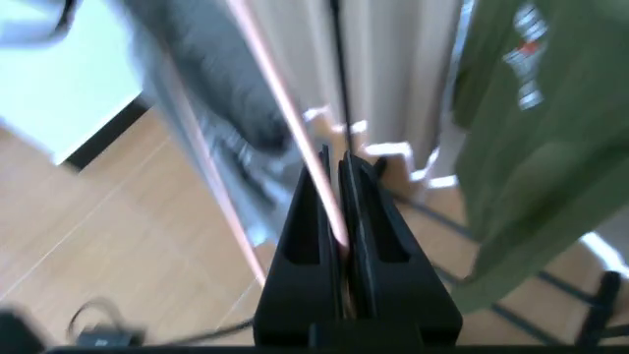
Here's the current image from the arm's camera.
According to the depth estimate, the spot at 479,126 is 533 mm from the camera.
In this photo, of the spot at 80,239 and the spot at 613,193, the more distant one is the spot at 80,239.
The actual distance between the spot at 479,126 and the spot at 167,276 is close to 1059 mm.
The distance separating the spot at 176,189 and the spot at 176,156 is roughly 156 mm.
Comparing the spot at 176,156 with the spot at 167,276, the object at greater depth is the spot at 176,156.
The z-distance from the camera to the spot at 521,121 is 392 mm.
